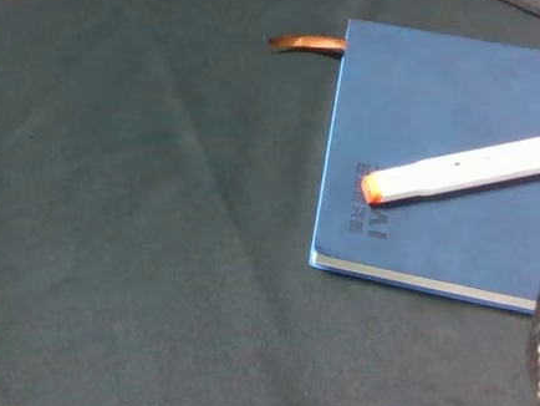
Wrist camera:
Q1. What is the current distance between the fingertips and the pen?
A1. 0.285 m

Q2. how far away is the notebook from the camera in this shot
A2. 0.408 m

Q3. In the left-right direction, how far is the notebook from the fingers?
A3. 0.142 m to the right

